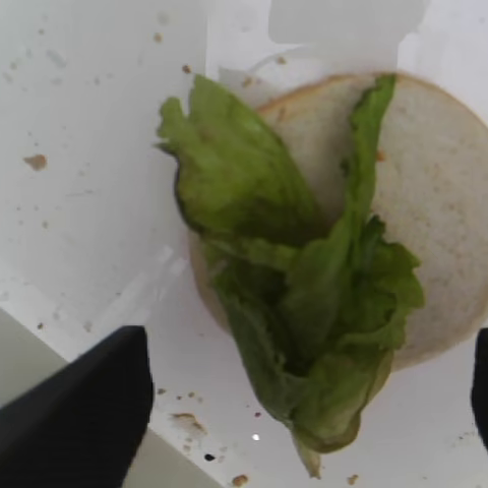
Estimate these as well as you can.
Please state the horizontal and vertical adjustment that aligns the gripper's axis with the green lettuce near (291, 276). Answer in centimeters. The gripper should go 0.5 centimeters to the left and 2.0 centimeters up.
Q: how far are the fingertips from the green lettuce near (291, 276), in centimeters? The gap is 2.2 centimeters.
